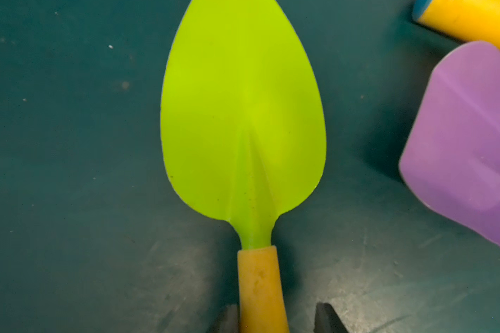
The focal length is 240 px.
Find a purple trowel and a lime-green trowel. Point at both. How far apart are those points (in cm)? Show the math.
Purple trowel: at (477, 162), depth ≈ 11.0 cm
Lime-green trowel: at (243, 115), depth ≈ 9.7 cm
Offset across the image ≈ 10.9 cm
Depth offset = 11.0 - 9.7 = 1.3 cm
Straight-line distance = sqrt(offset across the image^2 + depth offset^2) = sqrt(10.9^2 + 1.3^2) = 11.0 cm
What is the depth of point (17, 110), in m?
0.104
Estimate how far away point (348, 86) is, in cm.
11.6
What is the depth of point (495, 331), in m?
0.119
